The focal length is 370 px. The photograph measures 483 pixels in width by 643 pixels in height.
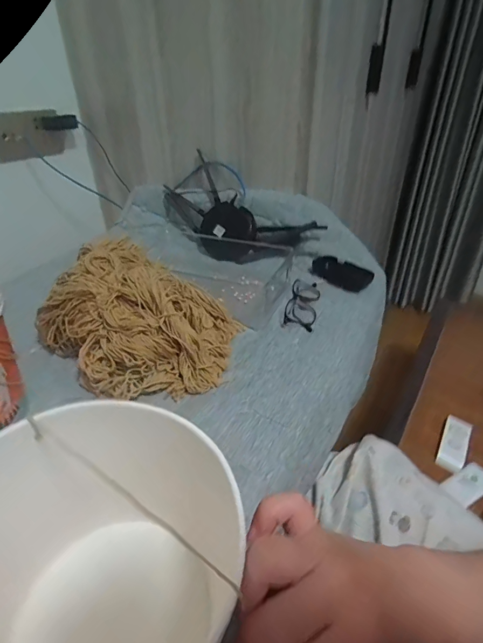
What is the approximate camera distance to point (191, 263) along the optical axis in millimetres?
730

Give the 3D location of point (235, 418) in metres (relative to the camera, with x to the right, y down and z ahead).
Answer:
(-0.006, 0.106, 0.409)

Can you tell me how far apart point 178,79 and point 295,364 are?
25.28 inches

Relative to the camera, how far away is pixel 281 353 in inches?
19.72

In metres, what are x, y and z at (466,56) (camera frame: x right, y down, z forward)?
(0.895, -1.054, 1.485)

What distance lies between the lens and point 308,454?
0.41m

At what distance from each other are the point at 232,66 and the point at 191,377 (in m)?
0.59

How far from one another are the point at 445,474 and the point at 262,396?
0.57m

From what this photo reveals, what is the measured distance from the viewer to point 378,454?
1.764 feet

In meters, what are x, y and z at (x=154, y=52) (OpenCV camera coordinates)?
(-0.173, -0.536, 0.743)

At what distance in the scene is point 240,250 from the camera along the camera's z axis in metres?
0.76

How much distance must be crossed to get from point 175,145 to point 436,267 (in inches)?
64.95

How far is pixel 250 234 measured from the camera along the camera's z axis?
0.77 metres

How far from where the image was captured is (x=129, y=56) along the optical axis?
76.3 centimetres

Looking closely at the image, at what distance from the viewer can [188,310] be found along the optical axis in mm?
490

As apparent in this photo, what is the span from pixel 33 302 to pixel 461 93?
1866mm

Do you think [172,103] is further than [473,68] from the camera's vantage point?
No

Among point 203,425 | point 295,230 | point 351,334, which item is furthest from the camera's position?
point 295,230

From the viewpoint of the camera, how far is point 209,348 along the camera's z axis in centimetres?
48.4

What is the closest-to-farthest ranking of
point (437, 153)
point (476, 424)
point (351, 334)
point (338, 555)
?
point (338, 555)
point (351, 334)
point (476, 424)
point (437, 153)

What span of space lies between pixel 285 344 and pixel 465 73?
5.534 ft

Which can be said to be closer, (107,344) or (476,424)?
(107,344)

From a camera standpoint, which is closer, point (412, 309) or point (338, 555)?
point (338, 555)
